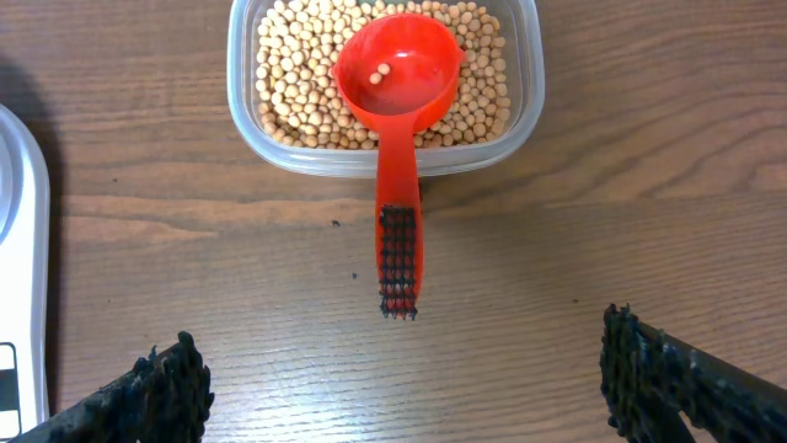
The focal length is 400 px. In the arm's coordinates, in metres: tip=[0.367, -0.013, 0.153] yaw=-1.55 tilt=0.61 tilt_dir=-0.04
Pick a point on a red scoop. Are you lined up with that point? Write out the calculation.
Red scoop: at (396, 74)
Going straight down, the gripper lands at: (378, 320)
Error right in the image ≈ 0.008 m
Error up in the image ≈ 0.142 m
Image right, in the arm's axes = (cos(yaw), sin(yaw)) = (cos(-1.55), sin(-1.55)) = (0.021, -1.000)
Image up, in the arm's axes = (-sin(yaw), cos(yaw)) = (1.000, 0.021)
Move = error right × image right + error up × image up = 0.008 × (0.021, -1.000) + 0.142 × (1.000, 0.021) = (0.142, -0.005) m
Target = tip + move = (0.367, -0.013) + (0.142, -0.005) = (0.509, -0.018) m
Length of the move = √(0.142² + (-0.005)²) = 0.142 m
Lined up (within 0.02 m)? 0.142 ≥ 0.02, so no
